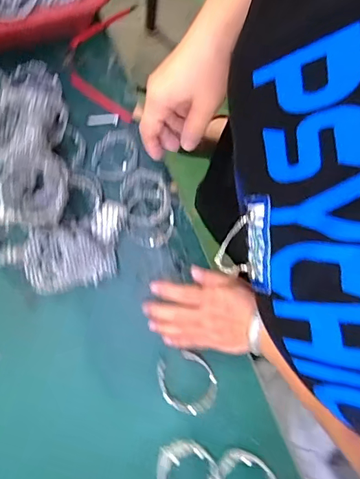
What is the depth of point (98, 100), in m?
0.554
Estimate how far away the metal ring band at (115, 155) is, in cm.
53.1
